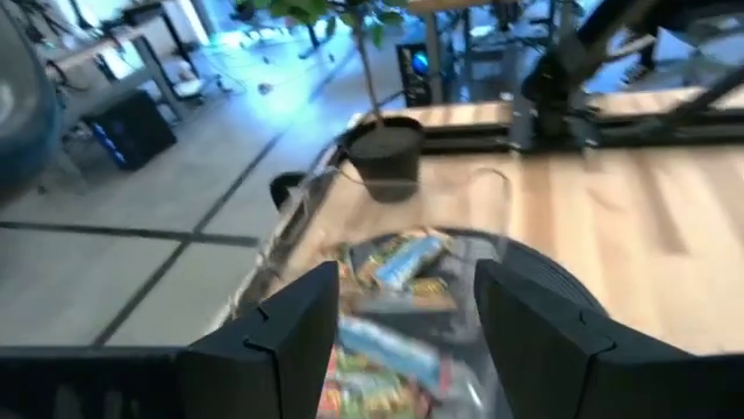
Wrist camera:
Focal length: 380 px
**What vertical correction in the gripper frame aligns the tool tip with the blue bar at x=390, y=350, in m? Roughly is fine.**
It's 0.19 meters down in the gripper's frame.

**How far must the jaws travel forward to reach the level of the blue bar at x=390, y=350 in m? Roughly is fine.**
The blue bar at x=390, y=350: 0.20 meters.

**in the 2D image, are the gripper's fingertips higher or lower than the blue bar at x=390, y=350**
The gripper's fingertips are higher in the 2D image.

